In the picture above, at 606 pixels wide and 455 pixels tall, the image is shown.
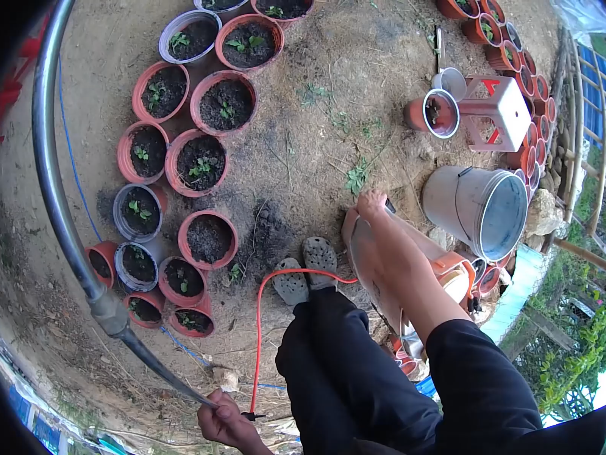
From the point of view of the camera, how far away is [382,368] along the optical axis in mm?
346

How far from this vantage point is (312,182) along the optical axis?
76.5 centimetres

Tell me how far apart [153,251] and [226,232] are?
0.252 meters

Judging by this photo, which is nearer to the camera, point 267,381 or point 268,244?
point 268,244

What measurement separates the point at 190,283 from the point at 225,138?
18.15 inches

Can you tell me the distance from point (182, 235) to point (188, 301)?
0.215 m

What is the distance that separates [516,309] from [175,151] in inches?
91.97

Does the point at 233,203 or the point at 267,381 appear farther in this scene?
the point at 267,381

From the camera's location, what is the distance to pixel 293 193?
0.768 meters

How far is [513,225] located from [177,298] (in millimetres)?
1208

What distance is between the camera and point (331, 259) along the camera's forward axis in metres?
0.820

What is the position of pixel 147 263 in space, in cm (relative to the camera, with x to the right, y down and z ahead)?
(-49.8, 10.9, 61.5)

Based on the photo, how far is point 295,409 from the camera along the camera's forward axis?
1.186 ft

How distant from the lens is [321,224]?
817 mm

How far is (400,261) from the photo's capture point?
37.9cm

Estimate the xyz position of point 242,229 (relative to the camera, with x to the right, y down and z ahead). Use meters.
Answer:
(-0.202, 0.006, 0.765)

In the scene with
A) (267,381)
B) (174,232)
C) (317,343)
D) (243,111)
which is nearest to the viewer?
(317,343)

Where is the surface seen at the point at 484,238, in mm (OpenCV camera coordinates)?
(706, 40, 713)

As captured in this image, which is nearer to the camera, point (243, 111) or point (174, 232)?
point (243, 111)

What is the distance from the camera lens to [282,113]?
2.162 ft

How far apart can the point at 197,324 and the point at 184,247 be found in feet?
1.043

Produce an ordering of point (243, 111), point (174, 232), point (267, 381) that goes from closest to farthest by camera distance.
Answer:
point (243, 111) < point (174, 232) < point (267, 381)

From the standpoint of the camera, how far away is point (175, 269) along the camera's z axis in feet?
2.151
